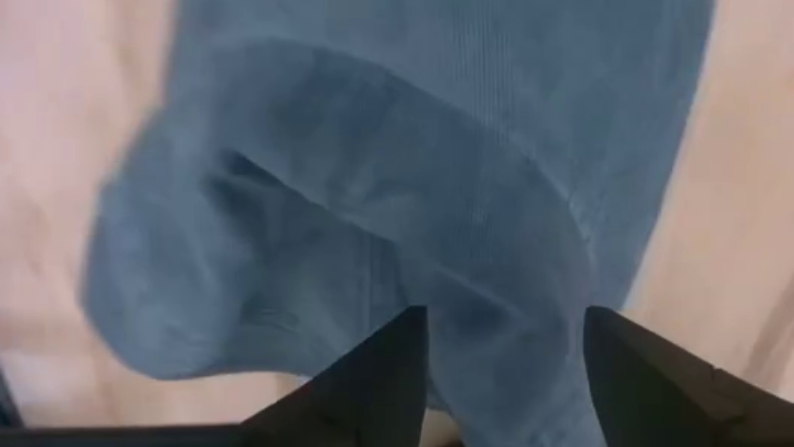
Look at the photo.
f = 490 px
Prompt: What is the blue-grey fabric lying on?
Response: The blue-grey fabric is lying on a light, wood-like surface.

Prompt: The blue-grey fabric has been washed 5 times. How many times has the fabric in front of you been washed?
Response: The blue-grey fabric has been washed 5 times.

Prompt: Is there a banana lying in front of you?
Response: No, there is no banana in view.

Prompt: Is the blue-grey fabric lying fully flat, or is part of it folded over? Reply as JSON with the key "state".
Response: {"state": "partly folded over"}

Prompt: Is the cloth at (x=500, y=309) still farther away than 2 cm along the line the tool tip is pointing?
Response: Yes.

